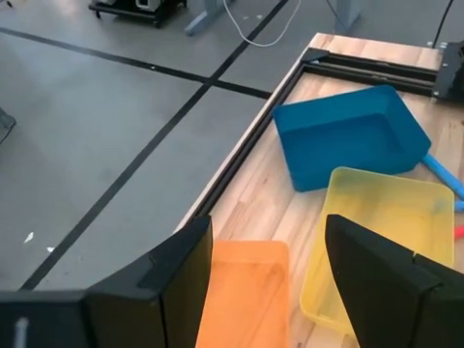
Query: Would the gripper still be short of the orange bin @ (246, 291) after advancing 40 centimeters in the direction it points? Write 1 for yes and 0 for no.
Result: 0
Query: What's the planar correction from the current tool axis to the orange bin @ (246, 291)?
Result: left by 0.7 centimeters / down by 29.1 centimeters
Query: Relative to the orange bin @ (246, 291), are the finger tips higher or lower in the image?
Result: higher
